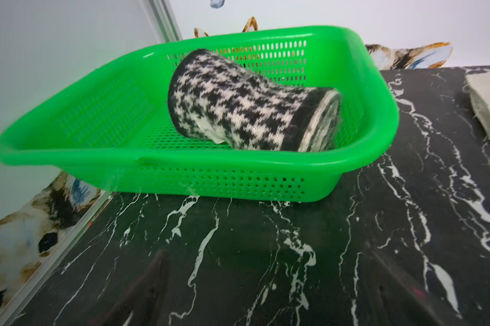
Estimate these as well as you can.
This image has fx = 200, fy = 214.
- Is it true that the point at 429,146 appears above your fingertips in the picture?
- Yes.
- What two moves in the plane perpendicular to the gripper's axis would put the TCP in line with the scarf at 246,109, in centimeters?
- Shift 2.2 centimeters to the left and 3.2 centimeters up.
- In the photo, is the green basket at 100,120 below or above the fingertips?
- The green basket at 100,120 appears above the fingertips in the photo.
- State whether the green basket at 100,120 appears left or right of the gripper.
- Left, no doubt.
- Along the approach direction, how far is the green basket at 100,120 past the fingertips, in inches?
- Approximately 7.8 inches.
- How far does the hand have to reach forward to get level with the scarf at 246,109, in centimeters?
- Approximately 12.3 centimeters.
